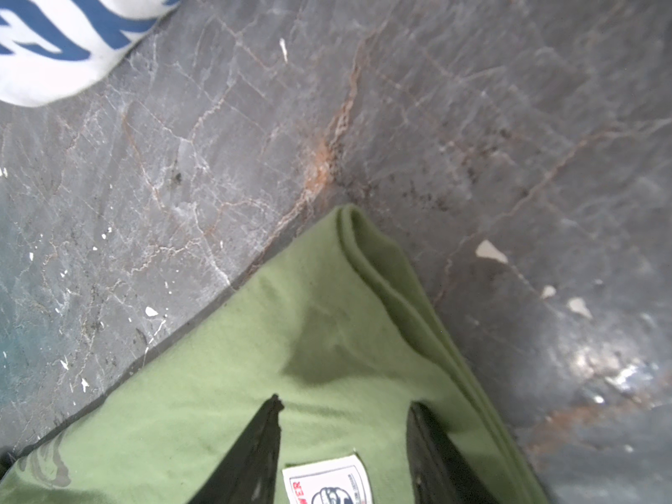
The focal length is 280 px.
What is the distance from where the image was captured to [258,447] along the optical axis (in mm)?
72

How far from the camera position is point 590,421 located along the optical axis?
73 millimetres

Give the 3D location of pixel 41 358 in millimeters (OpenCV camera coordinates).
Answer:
(-229, 78, 230)

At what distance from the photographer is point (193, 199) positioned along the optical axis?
12.2 centimetres

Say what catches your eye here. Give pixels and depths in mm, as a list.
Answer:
- white label [330, 480]: 112 mm

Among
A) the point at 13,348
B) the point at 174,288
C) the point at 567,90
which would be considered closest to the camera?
the point at 567,90

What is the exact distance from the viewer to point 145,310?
0.154 meters

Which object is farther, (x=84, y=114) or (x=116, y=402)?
(x=116, y=402)

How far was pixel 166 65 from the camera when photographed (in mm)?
114

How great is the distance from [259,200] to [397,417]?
8.6 cm

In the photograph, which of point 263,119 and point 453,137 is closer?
point 453,137

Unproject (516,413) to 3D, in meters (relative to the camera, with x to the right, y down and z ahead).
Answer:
(0.054, 0.045, 0.081)

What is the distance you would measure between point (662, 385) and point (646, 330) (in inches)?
0.53

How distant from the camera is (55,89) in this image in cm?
11.7

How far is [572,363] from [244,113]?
0.124 m

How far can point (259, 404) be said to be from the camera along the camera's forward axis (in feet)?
0.394

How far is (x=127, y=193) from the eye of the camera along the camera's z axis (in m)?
0.141

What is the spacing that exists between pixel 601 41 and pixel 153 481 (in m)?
0.274
